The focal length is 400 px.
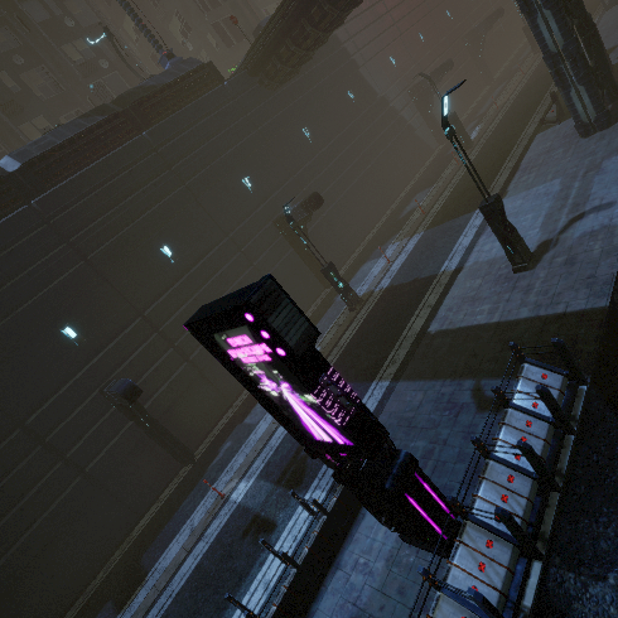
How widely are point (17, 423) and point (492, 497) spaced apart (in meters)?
15.8

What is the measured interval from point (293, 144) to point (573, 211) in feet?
52.1

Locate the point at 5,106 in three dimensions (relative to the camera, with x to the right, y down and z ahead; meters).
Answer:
(-18.16, -12.06, 23.97)

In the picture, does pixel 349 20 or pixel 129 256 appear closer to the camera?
pixel 129 256

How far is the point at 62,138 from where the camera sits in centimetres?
1718

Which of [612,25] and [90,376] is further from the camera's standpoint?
[612,25]

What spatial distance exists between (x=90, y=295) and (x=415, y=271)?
13697 mm

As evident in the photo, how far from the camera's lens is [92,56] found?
27877mm

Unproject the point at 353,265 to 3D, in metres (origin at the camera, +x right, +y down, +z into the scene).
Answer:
(2.57, -2.51, 23.76)

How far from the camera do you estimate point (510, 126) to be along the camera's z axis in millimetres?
24953

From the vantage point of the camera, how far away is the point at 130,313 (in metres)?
17.2

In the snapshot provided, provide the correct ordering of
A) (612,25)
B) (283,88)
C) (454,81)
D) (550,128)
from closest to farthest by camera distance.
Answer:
(550,128) → (283,88) → (612,25) → (454,81)

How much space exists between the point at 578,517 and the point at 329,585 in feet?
16.1

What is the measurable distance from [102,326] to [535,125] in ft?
78.0

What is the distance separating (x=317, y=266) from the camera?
75.6ft

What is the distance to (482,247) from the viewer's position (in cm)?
1544

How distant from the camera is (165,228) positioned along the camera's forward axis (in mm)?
18792

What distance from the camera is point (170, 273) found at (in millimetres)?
18587

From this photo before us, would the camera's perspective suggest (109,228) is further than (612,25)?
No

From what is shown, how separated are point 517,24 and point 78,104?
153ft

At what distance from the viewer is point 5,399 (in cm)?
1415

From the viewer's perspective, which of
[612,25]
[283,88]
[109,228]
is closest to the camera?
[109,228]

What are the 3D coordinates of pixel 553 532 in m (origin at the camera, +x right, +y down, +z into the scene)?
(3.94, 3.63, 6.54)
